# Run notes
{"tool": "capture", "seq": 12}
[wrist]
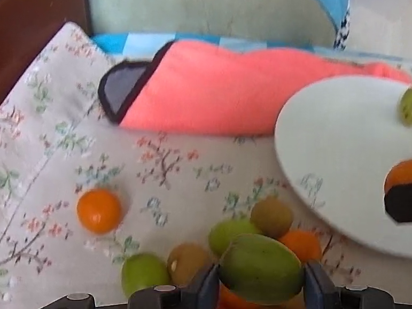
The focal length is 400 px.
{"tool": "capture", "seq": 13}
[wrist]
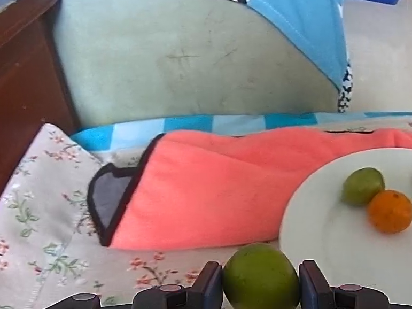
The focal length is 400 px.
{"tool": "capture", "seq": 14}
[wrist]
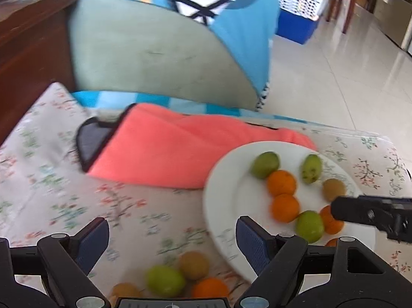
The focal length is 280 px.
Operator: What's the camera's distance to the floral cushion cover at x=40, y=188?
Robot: 300 mm, roughly.
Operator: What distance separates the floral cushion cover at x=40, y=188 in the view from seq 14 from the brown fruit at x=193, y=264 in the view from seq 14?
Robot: About 196 mm apart.
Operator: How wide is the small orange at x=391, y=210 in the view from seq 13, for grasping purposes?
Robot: Something like 34 mm.
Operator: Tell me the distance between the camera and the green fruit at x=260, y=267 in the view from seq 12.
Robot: Roughly 144 mm from the viewpoint.
